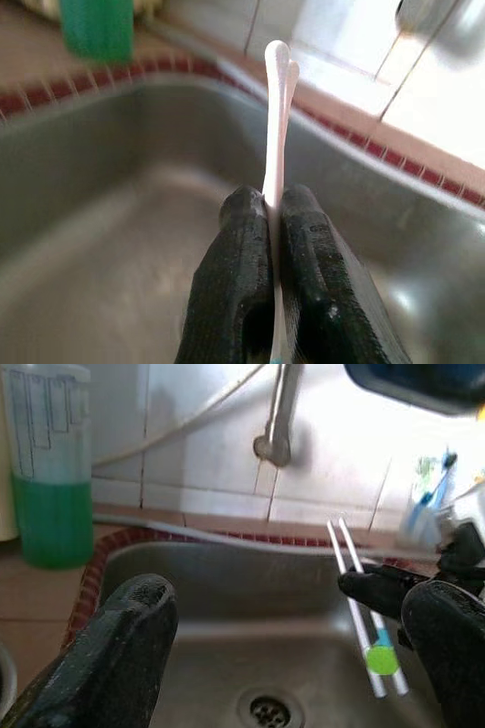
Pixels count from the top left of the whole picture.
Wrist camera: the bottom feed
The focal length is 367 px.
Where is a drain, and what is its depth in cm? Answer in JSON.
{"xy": [269, 712], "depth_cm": 45.0}
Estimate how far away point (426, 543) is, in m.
0.554
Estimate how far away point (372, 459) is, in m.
0.589
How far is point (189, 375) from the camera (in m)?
0.456
